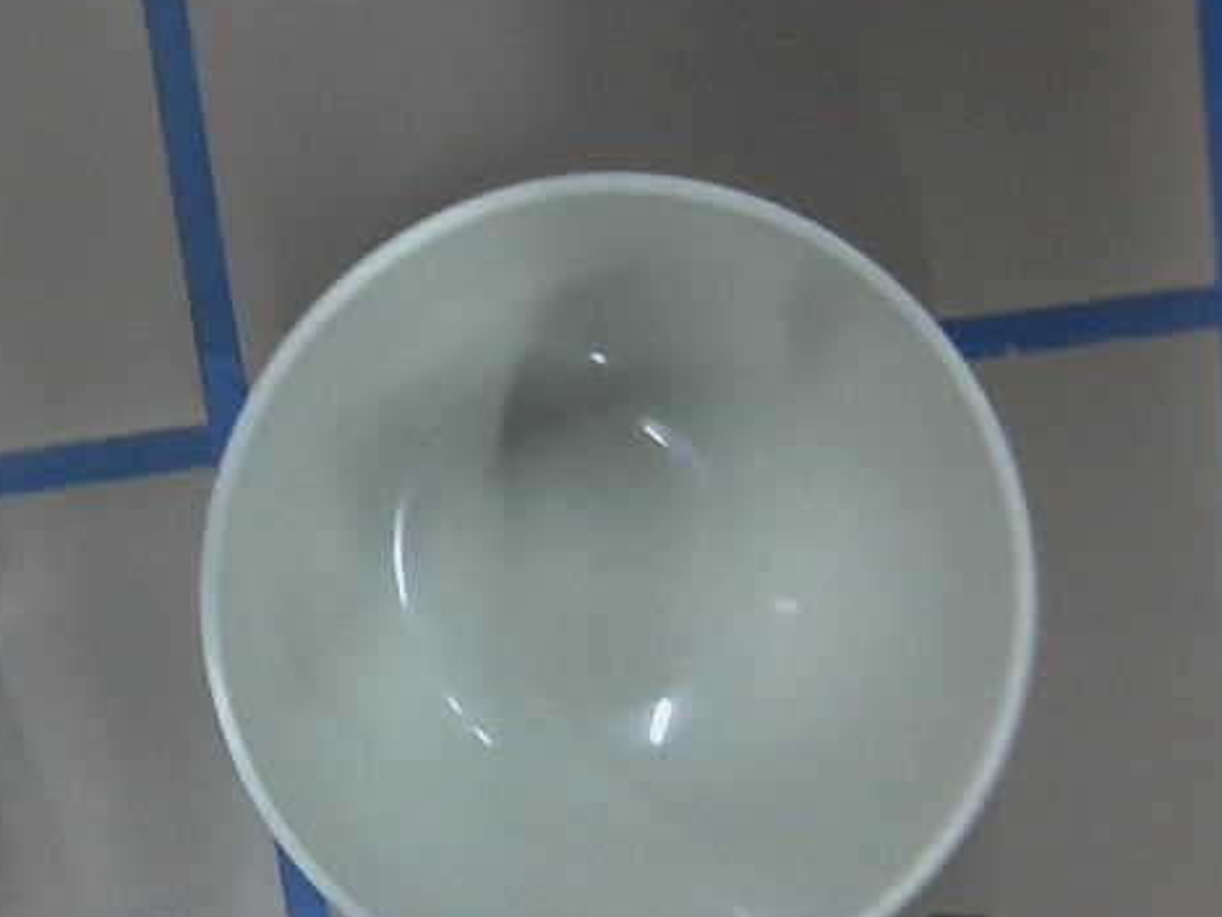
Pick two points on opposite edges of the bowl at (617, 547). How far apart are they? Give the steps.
Actual size ≈ 15.0 cm
Edges: (202, 594), (1032, 594)
Apparent size = 1032 - 202 = 830 px
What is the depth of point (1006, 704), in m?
0.223
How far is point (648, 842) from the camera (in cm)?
26.5
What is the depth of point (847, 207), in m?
0.274
